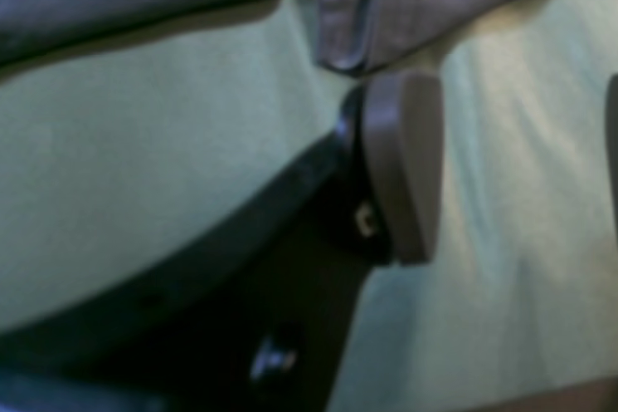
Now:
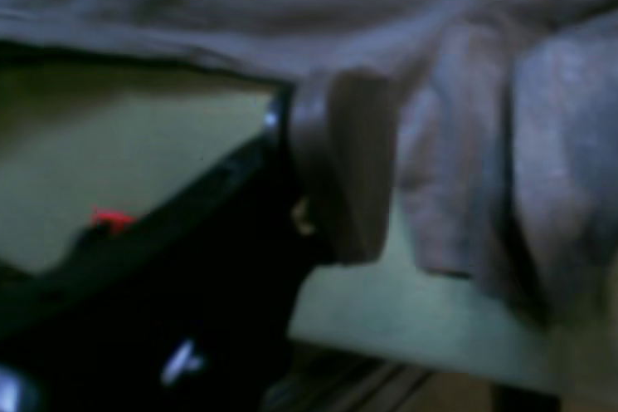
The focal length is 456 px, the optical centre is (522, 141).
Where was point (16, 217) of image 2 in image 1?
out of view
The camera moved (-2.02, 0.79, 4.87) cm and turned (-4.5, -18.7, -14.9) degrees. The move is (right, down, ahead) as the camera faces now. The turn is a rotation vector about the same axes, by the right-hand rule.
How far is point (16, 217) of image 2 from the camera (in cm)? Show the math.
Same point in image 1: out of view, so can't triangulate
Depth by eye ≈ 21.6 cm
